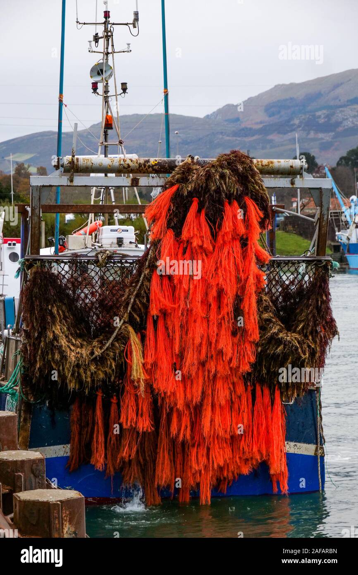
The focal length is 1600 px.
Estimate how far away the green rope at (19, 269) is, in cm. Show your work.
Opposite edges: (22, 258), (17, 278)
Actual span ≈ 22.1 cm
Span in the image = √((22 - 17)² + (278 - 258)²) = 21 px
Depth = focal length × actual span / span in the image = 1600 × 22.1 / 21 = 1683.8 cm
